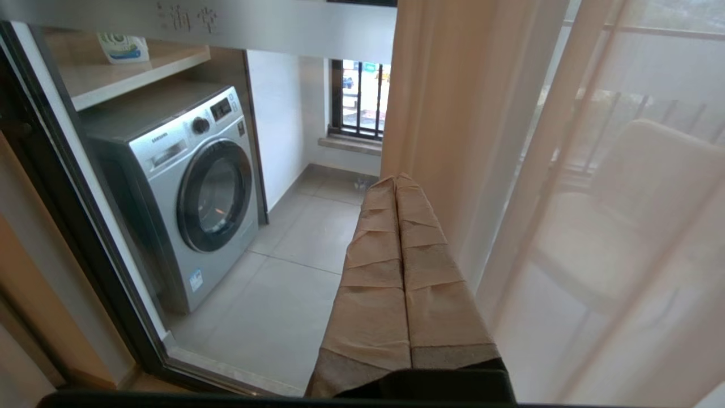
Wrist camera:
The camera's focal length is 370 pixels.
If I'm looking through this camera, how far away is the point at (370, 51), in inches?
It's roughly 19.0 in from the lens.
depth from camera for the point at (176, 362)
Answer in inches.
Around 53.0 in.
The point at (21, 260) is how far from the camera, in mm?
Somewhere near 932 mm.
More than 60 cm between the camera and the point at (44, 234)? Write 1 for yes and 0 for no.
1
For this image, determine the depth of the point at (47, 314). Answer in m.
Estimated at 1.076 m.
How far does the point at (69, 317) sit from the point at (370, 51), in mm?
Straight line: 1162 mm.
